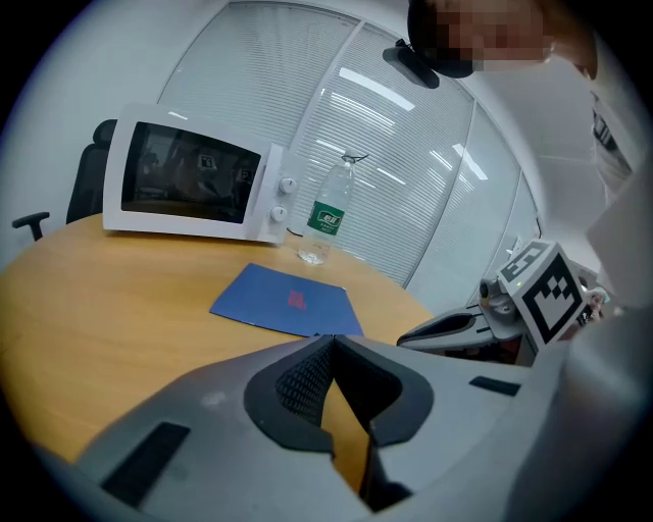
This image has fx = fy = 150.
Query: Which sits in front relative to the camera, pixel (305, 153) or pixel (213, 167)?
Result: pixel (213, 167)
Query: Which sits in front relative to the camera, pixel (202, 162) or pixel (297, 150)?
Result: pixel (202, 162)
Query: Which sits in front relative to the camera, pixel (225, 237) or pixel (417, 170)?
Result: pixel (225, 237)
Query: How much distance separates the camera from pixel (451, 278)? [centimetres]
Result: about 120.1 cm
Query: Compute the norm of the vector from pixel (417, 170) to pixel (297, 150). [centimetres]
Result: about 76.1 cm
Query: Measure pixel (225, 237) to pixel (305, 153), straight line. [centimetres]
Result: about 67.7 cm
